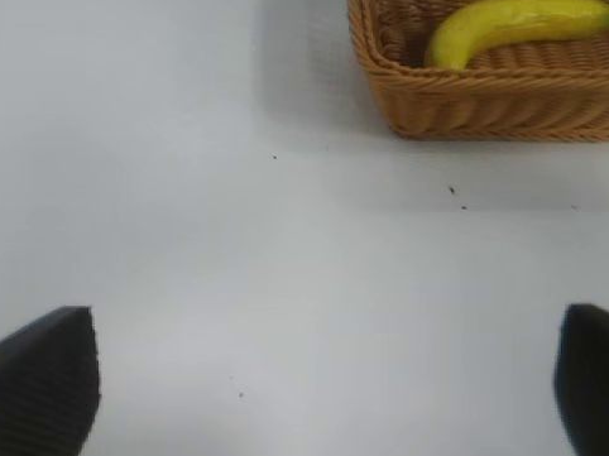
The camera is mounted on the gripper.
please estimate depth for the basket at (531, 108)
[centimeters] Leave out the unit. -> 35.4
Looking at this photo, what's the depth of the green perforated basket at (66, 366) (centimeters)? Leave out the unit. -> No green perforated basket in this image
